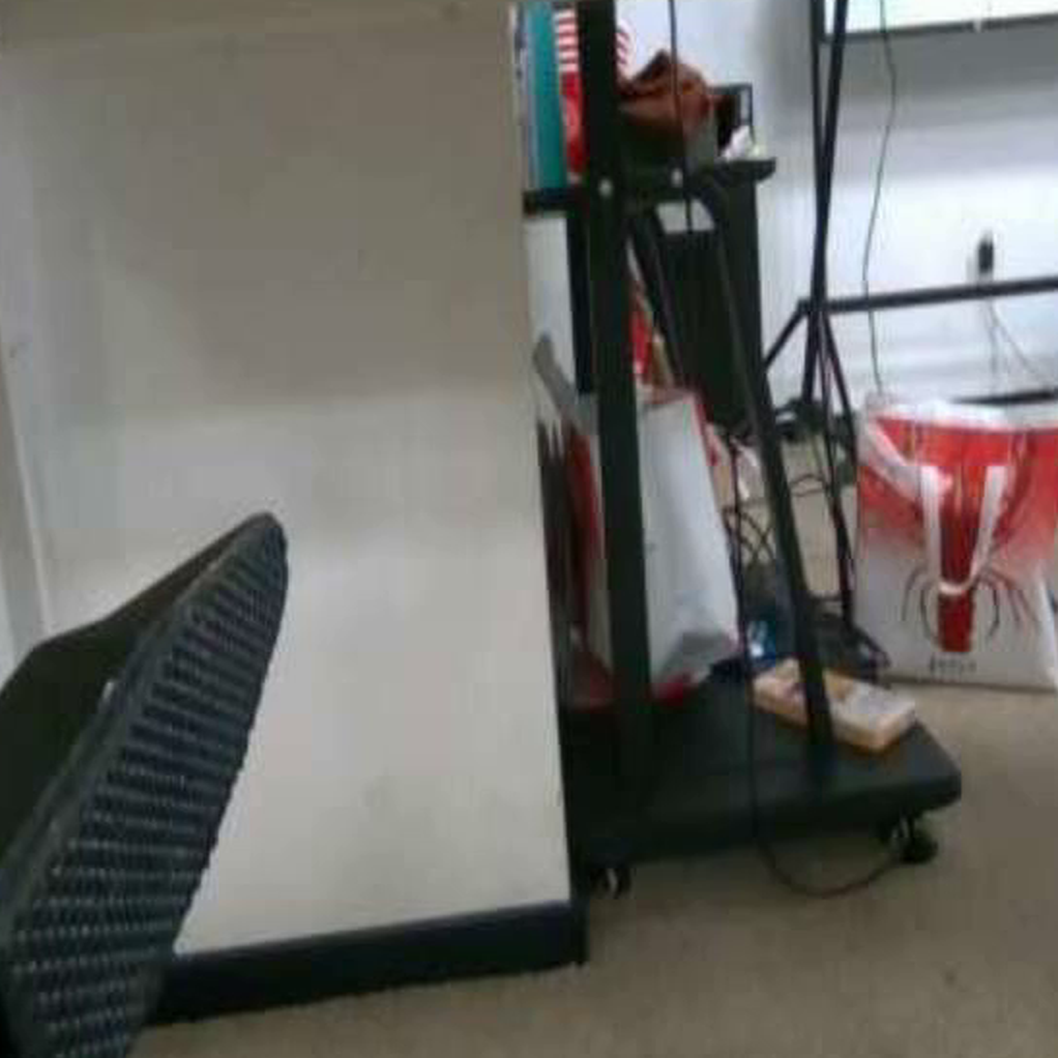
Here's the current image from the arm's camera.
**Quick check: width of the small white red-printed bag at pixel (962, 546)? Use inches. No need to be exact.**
10

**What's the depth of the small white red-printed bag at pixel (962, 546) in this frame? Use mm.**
1320

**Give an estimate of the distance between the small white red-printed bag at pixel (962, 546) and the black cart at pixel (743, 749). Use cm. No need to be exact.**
44

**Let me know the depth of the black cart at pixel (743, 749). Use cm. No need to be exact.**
108

